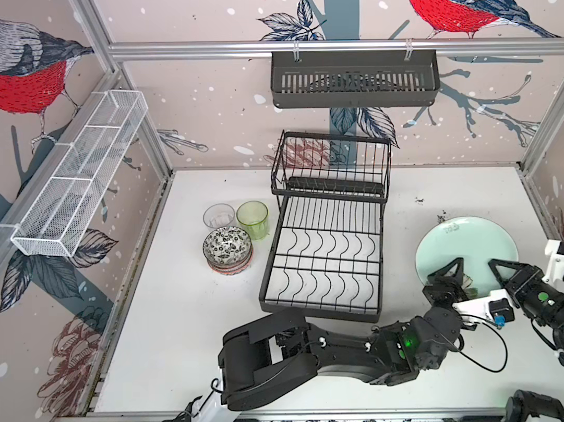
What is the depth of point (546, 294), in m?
0.632
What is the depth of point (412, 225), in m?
1.086
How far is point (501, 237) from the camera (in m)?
0.765
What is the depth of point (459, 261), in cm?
72.7
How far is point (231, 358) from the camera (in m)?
0.500
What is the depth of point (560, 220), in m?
1.106
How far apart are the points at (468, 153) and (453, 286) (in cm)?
70.7
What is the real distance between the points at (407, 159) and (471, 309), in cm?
68.2
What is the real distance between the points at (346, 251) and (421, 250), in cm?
24.3
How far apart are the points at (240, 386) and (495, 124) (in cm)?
103.6
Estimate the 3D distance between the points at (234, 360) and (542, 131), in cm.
109.9
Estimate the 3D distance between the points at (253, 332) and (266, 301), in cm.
42.4
